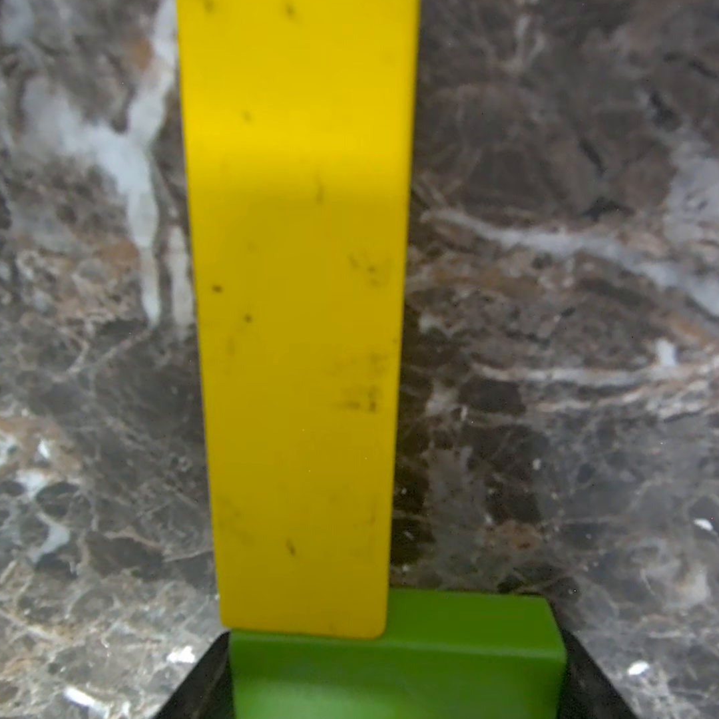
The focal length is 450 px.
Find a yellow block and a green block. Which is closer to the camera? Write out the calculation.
Yellow block: at (299, 54), depth ≈ 5.5 cm
Green block: at (433, 698), depth ≈ 8.1 cm
Compare the depths: 5.5 < 8.1
Answer: yellow block
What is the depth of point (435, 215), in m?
0.073
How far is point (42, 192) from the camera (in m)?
0.074
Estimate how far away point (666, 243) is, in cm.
7.3
